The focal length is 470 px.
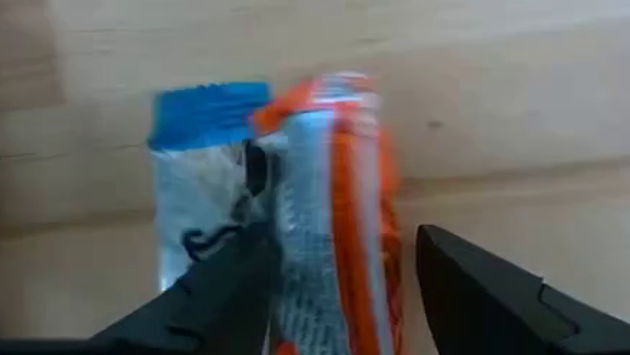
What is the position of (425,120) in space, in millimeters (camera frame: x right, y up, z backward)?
(26, 13, -108)

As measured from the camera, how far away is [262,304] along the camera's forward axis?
0.301 feet

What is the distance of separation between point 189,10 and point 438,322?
0.09 meters

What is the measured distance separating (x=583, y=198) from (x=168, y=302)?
3.62 inches

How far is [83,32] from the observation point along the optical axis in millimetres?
113

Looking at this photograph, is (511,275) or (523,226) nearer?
(511,275)

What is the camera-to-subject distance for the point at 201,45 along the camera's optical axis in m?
0.11

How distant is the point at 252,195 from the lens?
9.5 centimetres

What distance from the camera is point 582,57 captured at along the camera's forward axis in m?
0.10

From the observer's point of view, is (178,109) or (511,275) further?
(178,109)

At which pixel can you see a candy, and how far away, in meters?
(328, 238), 0.089 meters

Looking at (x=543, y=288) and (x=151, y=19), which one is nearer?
(x=543, y=288)

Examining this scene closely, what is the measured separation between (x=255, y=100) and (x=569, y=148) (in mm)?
71

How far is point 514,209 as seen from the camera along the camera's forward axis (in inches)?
4.26

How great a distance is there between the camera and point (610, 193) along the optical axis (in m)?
0.10

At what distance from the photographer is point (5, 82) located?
0.385ft

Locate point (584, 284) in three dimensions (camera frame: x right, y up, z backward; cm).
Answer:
(6.2, -2.5, -10.9)
